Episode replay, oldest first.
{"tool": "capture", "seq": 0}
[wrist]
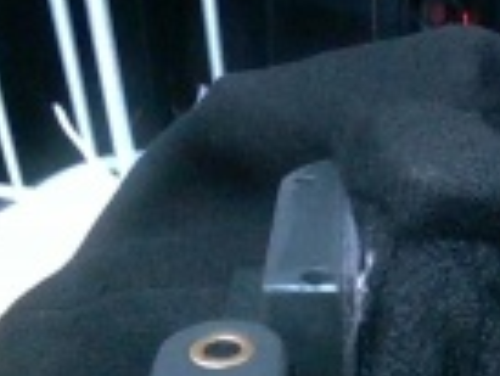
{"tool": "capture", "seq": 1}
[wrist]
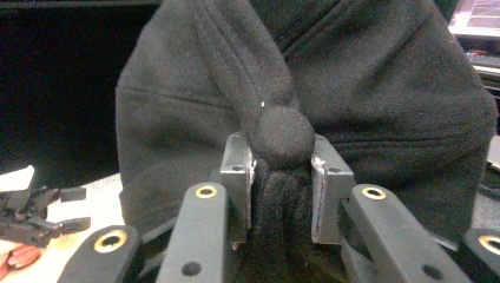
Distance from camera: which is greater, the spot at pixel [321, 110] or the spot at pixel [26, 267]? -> Probably the spot at pixel [26, 267].
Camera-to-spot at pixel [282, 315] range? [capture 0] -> Estimated at 0.079 m.
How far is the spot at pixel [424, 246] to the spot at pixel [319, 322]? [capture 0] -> They're about 0.019 m apart.
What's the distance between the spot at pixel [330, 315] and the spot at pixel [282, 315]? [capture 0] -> approx 0.005 m
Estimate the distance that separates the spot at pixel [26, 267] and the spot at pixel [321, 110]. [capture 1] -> Estimated: 0.551 m.
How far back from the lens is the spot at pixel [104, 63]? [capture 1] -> 1.097 m, roughly.
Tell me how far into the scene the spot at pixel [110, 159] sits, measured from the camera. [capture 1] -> That's 1.368 m.
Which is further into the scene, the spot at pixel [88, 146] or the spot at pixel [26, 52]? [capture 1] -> The spot at pixel [88, 146], by depth.
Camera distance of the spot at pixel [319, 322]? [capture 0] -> It's roughly 0.079 m from the lens.
